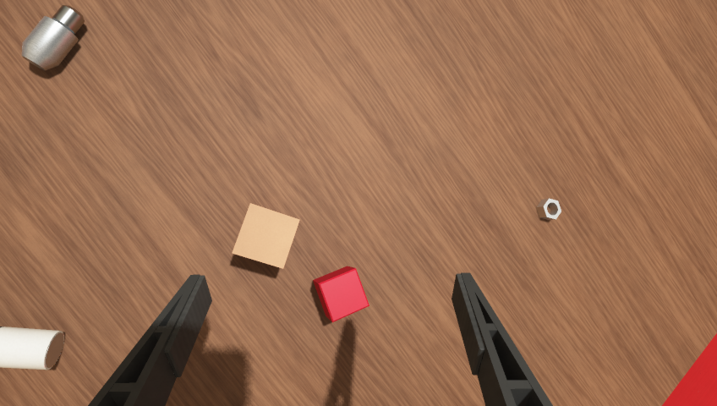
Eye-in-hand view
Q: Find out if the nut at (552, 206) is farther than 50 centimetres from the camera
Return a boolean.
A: false
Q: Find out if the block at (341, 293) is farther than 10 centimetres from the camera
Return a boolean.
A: true
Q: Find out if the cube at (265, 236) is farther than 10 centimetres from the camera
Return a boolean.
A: true
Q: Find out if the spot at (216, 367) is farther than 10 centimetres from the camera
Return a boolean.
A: true
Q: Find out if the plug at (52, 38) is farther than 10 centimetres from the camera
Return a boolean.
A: true
